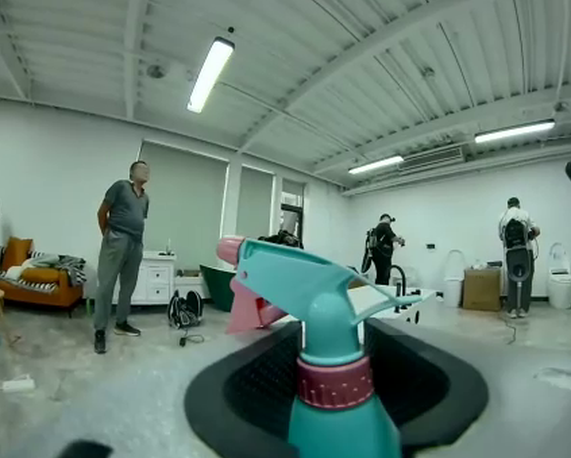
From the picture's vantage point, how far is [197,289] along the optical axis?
3.20 m

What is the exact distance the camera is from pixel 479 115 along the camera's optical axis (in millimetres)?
1696

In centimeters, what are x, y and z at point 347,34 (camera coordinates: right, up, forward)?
(48.9, 182.2, 138.4)

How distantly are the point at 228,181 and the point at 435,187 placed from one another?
13.840ft

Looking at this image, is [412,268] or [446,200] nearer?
[446,200]

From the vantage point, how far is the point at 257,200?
4.14 meters

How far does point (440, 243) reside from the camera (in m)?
3.38

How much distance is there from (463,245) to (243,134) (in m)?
4.64

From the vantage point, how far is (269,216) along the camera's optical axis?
4273mm

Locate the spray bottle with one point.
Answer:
(343,447)

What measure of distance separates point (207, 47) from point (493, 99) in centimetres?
349.8

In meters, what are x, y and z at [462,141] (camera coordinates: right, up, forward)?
(2.945, 1.525, 2.475)

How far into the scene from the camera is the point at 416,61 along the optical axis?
1.46 meters

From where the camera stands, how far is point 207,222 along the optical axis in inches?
142.70

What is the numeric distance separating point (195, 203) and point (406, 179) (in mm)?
4202

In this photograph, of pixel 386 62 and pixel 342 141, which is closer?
pixel 386 62

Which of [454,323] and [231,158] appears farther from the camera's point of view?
[231,158]

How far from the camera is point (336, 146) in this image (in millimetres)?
3585
